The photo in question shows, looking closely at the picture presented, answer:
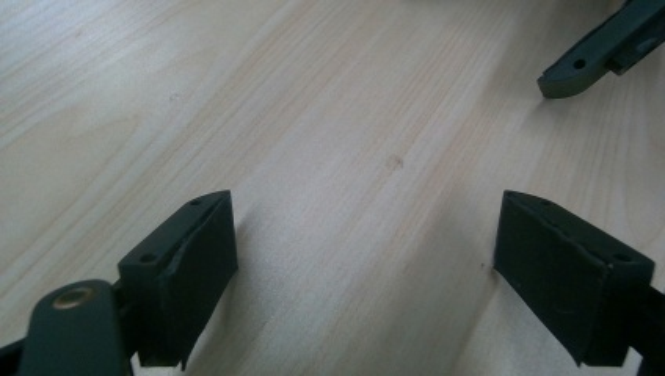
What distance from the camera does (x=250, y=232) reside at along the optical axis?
0.107m

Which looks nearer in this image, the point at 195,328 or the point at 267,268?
the point at 195,328

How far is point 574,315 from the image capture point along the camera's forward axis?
0.067m

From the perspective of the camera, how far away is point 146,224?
4.20 inches

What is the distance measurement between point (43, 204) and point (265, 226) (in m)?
0.071

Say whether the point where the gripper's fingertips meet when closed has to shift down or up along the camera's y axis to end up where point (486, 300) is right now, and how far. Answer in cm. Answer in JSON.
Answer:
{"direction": "down", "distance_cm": 2.6}

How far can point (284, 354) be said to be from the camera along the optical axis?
0.305ft

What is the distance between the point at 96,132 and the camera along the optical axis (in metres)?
0.120

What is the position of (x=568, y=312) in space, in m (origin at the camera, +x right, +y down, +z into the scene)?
(0.048, 0.025, 0.069)

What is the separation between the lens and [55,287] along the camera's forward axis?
0.097 meters

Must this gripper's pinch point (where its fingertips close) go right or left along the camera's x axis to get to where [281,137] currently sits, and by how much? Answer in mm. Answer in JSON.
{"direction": "left", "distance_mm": 28}

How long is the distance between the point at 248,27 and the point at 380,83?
63 millimetres

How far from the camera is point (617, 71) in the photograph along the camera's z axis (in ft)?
0.370

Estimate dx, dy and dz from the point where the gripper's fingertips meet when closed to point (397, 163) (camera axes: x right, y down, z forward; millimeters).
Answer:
(14, -16, 8)

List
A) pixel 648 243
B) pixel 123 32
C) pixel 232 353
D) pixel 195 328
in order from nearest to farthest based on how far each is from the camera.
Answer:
pixel 195 328
pixel 232 353
pixel 648 243
pixel 123 32

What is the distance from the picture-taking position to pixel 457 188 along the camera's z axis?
0.390ft

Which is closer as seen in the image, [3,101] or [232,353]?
[232,353]

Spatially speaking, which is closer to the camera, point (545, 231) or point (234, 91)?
point (545, 231)

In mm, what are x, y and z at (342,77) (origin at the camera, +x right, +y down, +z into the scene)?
(4, -45, 138)

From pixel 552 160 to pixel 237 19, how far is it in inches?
5.57

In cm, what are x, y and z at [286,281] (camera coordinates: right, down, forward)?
(-1.4, 2.8, 10.2)

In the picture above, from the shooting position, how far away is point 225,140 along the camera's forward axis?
121 mm

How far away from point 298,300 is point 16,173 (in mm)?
102

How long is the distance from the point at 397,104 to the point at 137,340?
11.3cm

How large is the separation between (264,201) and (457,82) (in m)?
0.093

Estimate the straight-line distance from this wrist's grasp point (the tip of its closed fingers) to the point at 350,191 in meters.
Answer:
0.008

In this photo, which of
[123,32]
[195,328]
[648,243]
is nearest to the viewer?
[195,328]
